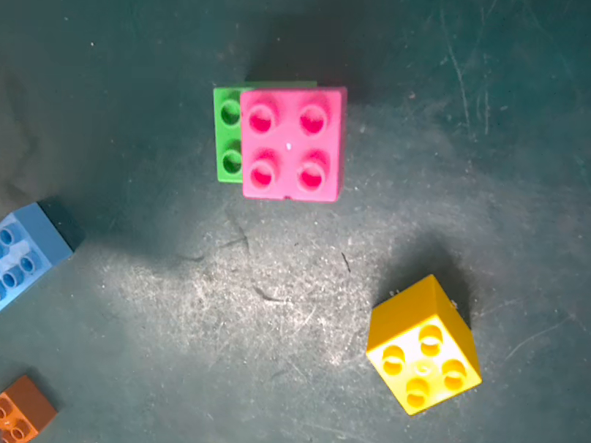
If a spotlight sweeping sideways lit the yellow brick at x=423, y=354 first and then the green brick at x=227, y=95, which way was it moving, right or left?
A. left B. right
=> A
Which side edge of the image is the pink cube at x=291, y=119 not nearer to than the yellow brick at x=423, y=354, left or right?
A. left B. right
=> B
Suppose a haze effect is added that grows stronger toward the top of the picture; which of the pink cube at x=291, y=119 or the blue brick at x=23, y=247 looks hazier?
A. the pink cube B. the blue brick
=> A
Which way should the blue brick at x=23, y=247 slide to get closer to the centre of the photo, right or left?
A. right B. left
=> A
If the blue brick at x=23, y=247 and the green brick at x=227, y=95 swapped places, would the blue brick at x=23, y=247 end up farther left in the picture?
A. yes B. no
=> B
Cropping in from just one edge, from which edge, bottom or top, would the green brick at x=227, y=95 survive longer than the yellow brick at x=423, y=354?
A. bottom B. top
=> A
